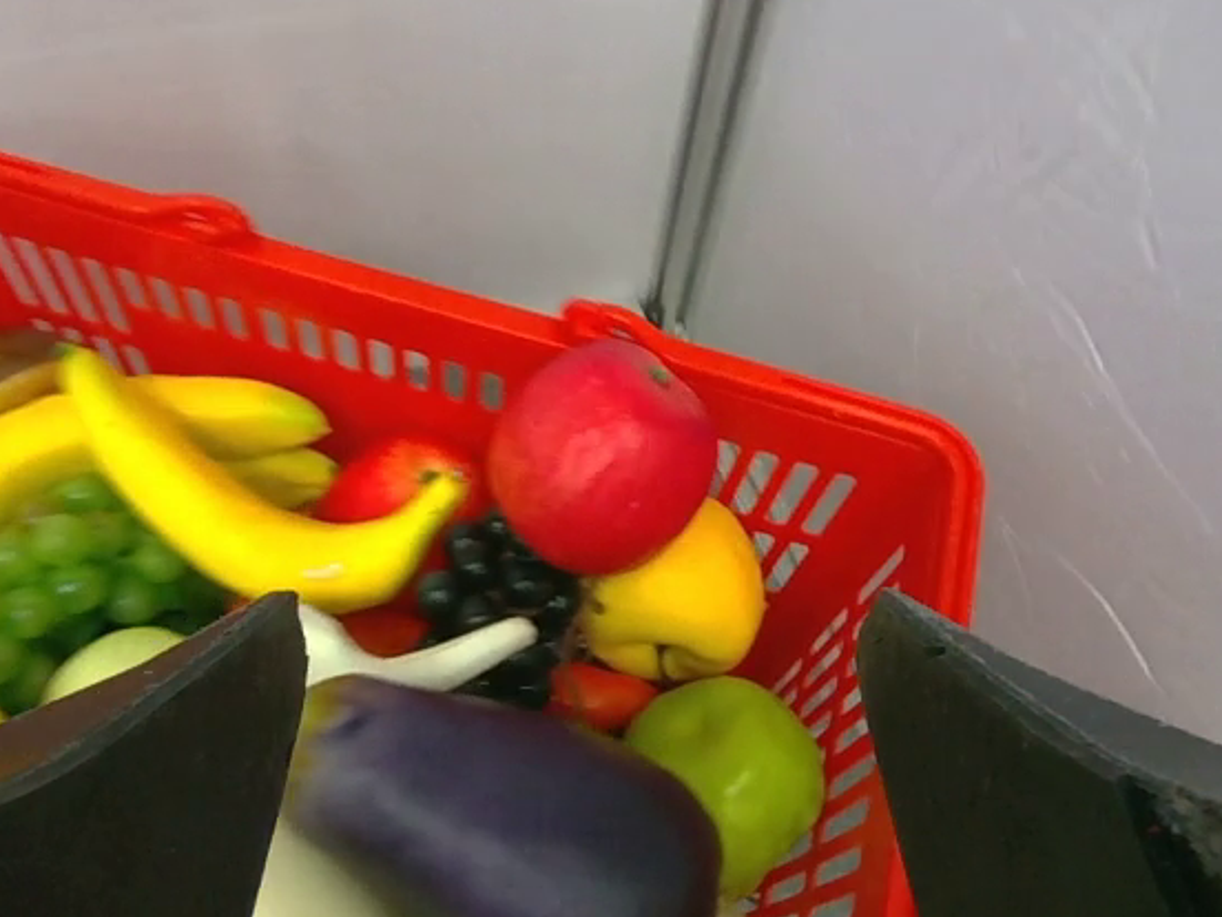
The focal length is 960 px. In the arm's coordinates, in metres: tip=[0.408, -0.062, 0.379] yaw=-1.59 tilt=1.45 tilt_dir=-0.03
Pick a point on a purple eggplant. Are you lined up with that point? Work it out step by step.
Purple eggplant: at (521, 831)
Where the gripper would land if it went straight down: (552, 817)
Offset right in the picture: about -0.008 m
Offset up in the picture: about -0.004 m
Picture right, in the arm's axes = (cos(yaw), sin(yaw)) = (cos(-1.59), sin(-1.59)) = (-0.019, -1.000)
Picture up, in the arm's axes = (-sin(yaw), cos(yaw)) = (1.000, -0.019)
Move = offset right * picture right + offset up * picture up = -0.008 * (-0.019, -1.000) + (-0.004) * (1.000, -0.019) = (-0.004, 0.008) m
Target = tip + move = (0.408, -0.062) + (-0.004, 0.008) = (0.404, -0.054) m
Distance to move = sqrt((-0.004)^2 + 0.008^2) = 0.009 m
Lined up (within 0.02 m)? 0.009 < 0.02, so yes
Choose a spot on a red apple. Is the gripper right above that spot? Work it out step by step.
Red apple: at (605, 441)
Where the gripper would land if it went straight down: (552, 817)
Offset right in the picture: about 0.013 m
Offset up in the picture: about 0.108 m
Picture right, in the arm's axes = (cos(yaw), sin(yaw)) = (cos(-1.59), sin(-1.59)) = (-0.019, -1.000)
Picture up, in the arm's axes = (-sin(yaw), cos(yaw)) = (1.000, -0.019)
Move = offset right * picture right + offset up * picture up = 0.013 * (-0.019, -1.000) + 0.108 * (1.000, -0.019) = (0.108, -0.015) m
Target = tip + move = (0.408, -0.062) + (0.108, -0.015) = (0.516, -0.077) m
Distance to move = sqrt(0.108^2 + (-0.015)^2) = 0.109 m
Lined up (within 0.02 m)? 0.109 >= 0.02, so no
